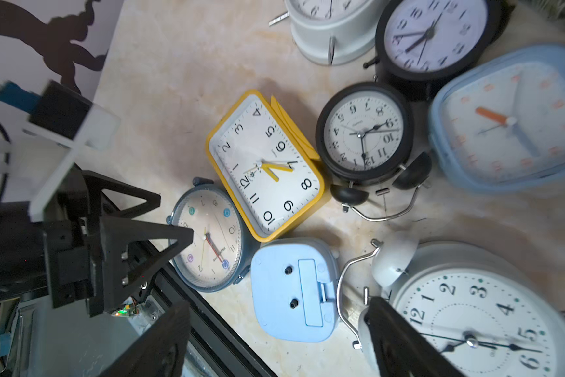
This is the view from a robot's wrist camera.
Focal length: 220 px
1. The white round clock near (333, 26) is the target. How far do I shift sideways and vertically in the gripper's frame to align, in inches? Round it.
right by 2 in, up by 5 in
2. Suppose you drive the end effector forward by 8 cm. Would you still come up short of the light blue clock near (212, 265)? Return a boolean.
true
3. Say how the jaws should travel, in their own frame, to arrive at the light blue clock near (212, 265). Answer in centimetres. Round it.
left by 9 cm, down by 12 cm, forward by 14 cm
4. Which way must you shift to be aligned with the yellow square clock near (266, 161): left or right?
left
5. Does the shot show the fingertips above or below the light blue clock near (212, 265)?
below
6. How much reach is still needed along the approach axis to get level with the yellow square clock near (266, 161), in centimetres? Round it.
18 cm
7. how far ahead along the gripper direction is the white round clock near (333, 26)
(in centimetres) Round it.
19 cm
